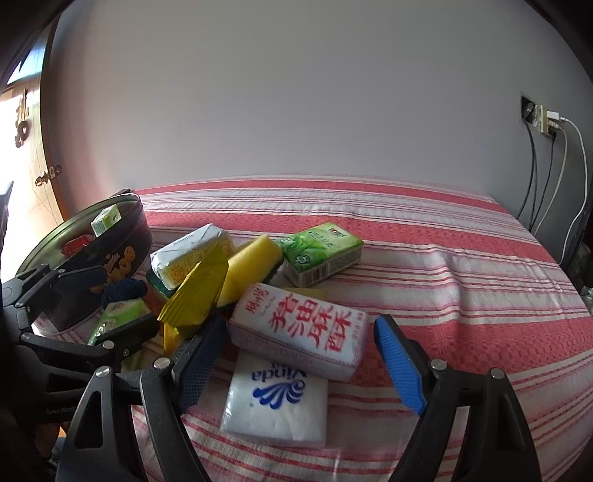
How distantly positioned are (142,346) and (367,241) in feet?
0.81

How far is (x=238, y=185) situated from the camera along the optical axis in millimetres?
453

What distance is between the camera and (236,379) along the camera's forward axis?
103 mm

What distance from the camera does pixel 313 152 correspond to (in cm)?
46.2

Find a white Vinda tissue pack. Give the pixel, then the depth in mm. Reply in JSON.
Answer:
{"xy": [276, 400], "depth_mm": 93}

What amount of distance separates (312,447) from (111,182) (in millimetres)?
931

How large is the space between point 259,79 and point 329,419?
1.807 ft

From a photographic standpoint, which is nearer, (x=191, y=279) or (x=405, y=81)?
(x=191, y=279)

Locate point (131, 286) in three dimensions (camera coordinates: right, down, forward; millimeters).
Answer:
(-157, 29, 170)

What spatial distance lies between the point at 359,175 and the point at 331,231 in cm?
31.4

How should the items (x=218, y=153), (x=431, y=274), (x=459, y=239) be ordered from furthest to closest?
(x=218, y=153) > (x=459, y=239) > (x=431, y=274)

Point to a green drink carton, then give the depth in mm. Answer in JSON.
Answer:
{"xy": [320, 251], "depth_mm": 191}

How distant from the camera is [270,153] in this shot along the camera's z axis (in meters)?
0.48

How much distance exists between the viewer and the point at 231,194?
412 millimetres

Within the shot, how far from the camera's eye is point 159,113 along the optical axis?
0.44 metres

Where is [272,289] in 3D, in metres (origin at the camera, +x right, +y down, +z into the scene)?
(-0.014, 0.018, 0.121)

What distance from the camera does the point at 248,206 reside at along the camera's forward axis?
35.1cm

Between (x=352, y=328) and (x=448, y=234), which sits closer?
(x=352, y=328)

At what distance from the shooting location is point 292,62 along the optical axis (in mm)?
345
